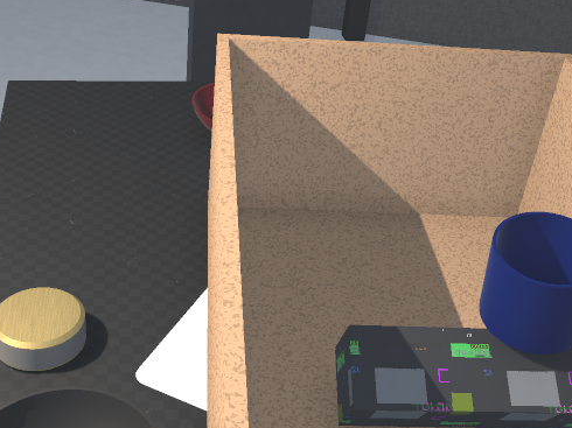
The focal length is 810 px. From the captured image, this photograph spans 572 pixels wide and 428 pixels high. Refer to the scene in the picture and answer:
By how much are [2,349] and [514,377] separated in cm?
44.7

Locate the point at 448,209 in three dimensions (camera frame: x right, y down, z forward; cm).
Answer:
(20.3, -0.6, 101.3)

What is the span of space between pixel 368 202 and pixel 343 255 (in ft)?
0.337

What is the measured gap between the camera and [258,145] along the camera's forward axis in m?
0.940

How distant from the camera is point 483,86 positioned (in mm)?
921

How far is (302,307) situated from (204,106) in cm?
42.1

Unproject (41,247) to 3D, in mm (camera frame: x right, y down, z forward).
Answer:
(-270, 37, 885)

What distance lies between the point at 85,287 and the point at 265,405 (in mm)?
240

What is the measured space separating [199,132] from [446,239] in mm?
385

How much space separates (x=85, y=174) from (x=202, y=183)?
148mm

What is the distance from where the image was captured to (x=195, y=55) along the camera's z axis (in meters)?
2.704

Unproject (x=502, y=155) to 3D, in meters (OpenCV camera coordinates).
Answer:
(0.259, -0.070, 0.975)

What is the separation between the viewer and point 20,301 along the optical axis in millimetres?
758

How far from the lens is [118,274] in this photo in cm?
86.0

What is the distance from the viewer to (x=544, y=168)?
952 millimetres

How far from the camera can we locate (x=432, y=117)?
938 mm

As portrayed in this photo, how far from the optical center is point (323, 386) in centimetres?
75.2

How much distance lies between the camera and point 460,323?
84.7 cm
